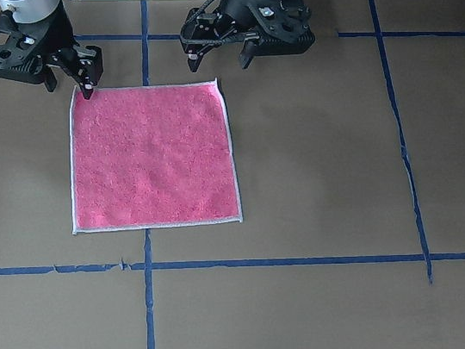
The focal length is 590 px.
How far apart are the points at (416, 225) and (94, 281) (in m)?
0.48
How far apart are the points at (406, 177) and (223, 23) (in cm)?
38.0
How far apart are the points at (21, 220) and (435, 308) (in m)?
0.60
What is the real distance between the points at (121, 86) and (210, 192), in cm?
23.2
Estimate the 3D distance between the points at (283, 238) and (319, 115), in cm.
22.4
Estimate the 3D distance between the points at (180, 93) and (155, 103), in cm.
4.5
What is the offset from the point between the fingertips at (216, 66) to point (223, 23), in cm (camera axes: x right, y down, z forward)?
0.4, -3.4, -9.8
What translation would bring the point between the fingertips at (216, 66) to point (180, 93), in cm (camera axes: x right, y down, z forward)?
-5.4, 2.4, 8.7
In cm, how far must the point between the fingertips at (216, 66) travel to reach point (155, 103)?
12.6
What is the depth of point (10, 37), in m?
0.74
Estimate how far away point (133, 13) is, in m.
1.01
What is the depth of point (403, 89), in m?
0.97
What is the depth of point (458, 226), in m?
0.88
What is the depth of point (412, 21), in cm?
103.6
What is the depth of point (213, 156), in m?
0.91
